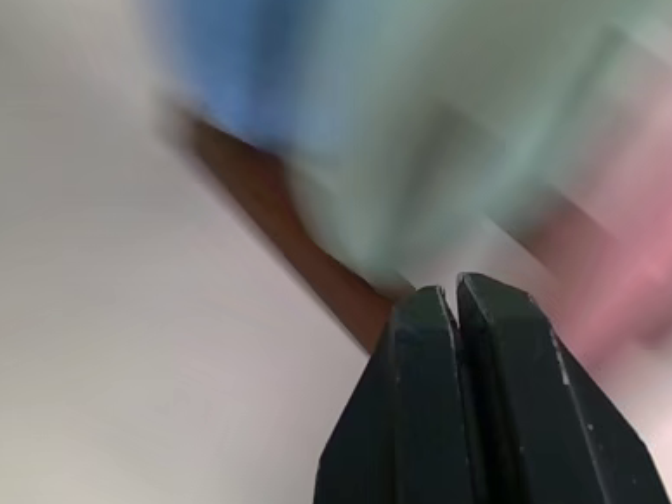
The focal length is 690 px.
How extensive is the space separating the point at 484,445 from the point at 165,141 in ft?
0.796

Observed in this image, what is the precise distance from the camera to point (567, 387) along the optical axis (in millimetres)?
65

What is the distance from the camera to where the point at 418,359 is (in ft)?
0.231

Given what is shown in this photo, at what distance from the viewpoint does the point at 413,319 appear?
78mm

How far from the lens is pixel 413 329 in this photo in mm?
75

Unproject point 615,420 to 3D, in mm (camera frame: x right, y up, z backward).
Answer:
(27, -16, -64)

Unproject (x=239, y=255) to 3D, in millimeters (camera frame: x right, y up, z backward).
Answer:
(-35, -1, -256)

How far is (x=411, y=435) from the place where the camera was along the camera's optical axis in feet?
0.203

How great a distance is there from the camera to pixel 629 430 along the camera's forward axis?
2.49 inches

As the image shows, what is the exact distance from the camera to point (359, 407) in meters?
0.068

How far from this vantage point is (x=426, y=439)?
0.061 metres

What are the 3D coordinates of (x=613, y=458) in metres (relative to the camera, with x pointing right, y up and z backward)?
(0.026, -0.019, -0.061)

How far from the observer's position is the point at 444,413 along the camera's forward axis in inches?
2.51

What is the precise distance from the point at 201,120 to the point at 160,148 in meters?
0.020
